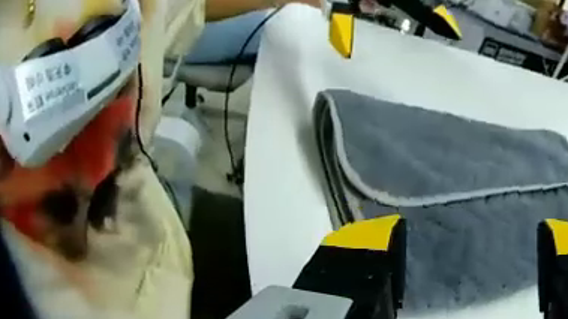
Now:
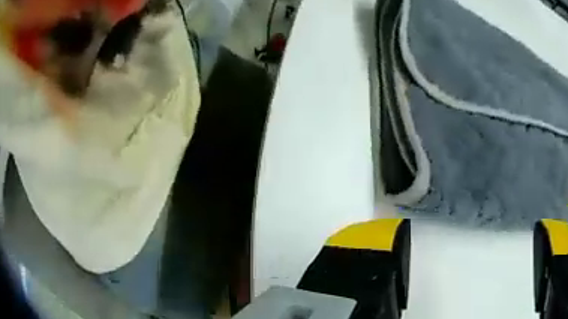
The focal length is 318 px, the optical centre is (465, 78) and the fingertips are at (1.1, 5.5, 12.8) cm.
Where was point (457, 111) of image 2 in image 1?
[412, 209]
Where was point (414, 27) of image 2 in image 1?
[351, 145]
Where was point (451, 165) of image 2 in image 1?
[417, 263]
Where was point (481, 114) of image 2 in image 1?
[436, 204]
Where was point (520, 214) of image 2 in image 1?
[500, 284]
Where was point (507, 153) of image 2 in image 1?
[472, 231]
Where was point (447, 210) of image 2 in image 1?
[424, 304]
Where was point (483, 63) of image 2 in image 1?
[427, 153]
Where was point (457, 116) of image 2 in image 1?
[412, 213]
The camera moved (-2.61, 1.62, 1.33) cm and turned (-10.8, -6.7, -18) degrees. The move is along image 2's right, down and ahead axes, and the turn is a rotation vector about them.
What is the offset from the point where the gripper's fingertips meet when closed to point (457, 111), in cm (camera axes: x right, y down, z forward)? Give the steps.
In image 1: (412, 209)
Lens distortion: too large to triangulate
Depth ~ 20.2 cm
Right of the camera = (x - centre x) * depth / focal length = (457 - 465) * 20.2 / 318 = -0.5 cm
Down from the camera = (y - centre y) * depth / focal length = (111 - 78) * 20.2 / 318 = 2.1 cm
Offset = (right, down, depth) - fingertips = (-0.5, 2.1, 20.2) - (1.1, 5.5, 12.8) = (-1.6, -3.4, 7.4) cm
Between the fingers? no
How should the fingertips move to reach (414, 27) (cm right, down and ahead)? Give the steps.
In image 1: (351, 145)
Lens distortion: too large to triangulate
Depth ~ 22.7 cm
Right of the camera = (x - centre x) * depth / focal length = (414 - 465) * 22.7 / 318 = -3.6 cm
Down from the camera = (y - centre y) * depth / focal length = (27 - 78) * 22.7 / 318 = -3.6 cm
Offset = (right, down, depth) - fingertips = (-3.6, -3.6, 22.7) - (1.1, 5.5, 12.8) = (-4.7, -9.1, 9.9) cm
Between the fingers? no
